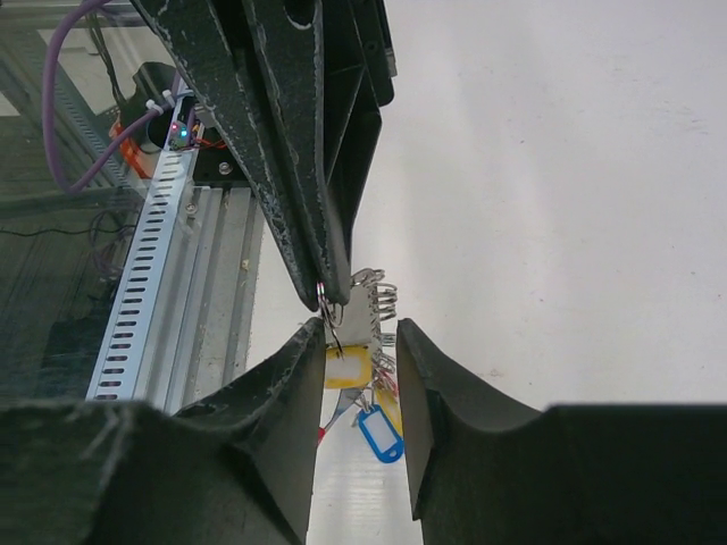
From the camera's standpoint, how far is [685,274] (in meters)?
0.40

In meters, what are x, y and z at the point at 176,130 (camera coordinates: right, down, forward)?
(-0.217, -0.168, 0.505)

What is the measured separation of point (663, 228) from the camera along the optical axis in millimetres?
422

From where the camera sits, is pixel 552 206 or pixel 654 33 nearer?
pixel 552 206

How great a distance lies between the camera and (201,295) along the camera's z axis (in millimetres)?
395

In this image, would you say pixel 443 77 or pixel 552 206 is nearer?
pixel 552 206

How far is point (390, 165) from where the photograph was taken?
46.9cm

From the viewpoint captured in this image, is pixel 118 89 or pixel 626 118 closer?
pixel 626 118

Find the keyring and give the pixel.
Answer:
(381, 293)

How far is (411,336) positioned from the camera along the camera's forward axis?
123 millimetres

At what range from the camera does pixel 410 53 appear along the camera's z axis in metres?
0.57

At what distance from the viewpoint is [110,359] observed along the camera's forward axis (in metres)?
0.37

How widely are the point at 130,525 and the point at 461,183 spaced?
45.4 cm

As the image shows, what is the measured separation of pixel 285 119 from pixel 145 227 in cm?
37.5

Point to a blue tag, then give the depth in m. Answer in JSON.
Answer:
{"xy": [377, 434], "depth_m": 0.329}

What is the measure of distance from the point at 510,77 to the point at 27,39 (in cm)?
72.9

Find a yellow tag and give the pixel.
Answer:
[347, 366]

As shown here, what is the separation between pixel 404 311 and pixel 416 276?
0.04m

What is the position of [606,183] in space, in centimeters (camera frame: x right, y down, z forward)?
(24.8, -9.5, 45.2)

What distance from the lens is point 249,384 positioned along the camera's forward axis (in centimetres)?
8.9
